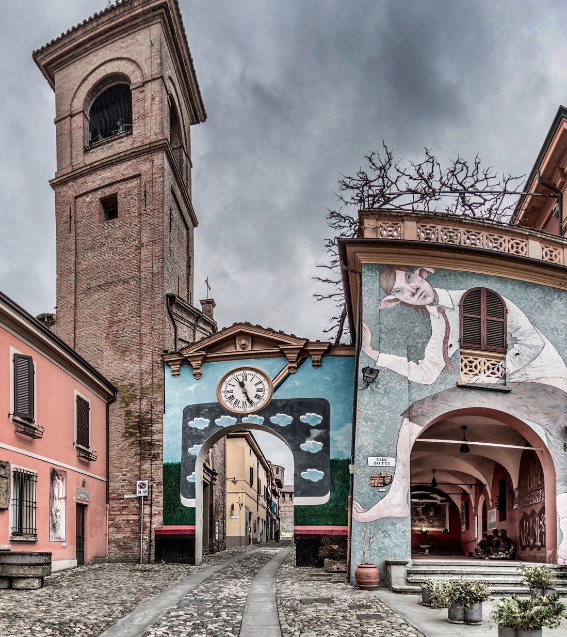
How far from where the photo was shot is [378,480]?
1294 cm

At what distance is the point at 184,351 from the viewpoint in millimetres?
19110

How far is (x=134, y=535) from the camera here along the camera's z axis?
18903 mm

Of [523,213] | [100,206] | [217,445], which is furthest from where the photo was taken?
[217,445]

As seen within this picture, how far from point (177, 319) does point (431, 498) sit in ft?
35.8

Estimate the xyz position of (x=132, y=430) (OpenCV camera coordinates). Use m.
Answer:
(-4.38, 3.23, 19.49)

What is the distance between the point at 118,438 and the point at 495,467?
1078 cm

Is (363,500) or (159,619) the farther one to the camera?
(363,500)

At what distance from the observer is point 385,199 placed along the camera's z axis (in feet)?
67.9

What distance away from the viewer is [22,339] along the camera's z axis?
14.5 meters

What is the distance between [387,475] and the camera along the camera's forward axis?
1299 centimetres

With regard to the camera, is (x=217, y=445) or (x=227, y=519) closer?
(x=217, y=445)

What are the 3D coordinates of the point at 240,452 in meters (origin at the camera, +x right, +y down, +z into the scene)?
(-2.76, 8.62, 43.36)

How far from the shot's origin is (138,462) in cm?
1919

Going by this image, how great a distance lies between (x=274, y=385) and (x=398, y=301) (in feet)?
18.6

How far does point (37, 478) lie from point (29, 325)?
3329 mm

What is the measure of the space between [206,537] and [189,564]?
798 cm

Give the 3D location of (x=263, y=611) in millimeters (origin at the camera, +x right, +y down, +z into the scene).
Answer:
(-282, 4114, 9448)

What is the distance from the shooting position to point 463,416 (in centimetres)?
1545

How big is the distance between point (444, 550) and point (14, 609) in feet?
56.6

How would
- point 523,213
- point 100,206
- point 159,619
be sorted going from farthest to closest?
point 100,206
point 523,213
point 159,619

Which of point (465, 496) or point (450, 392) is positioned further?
point (465, 496)

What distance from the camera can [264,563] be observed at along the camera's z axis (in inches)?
789
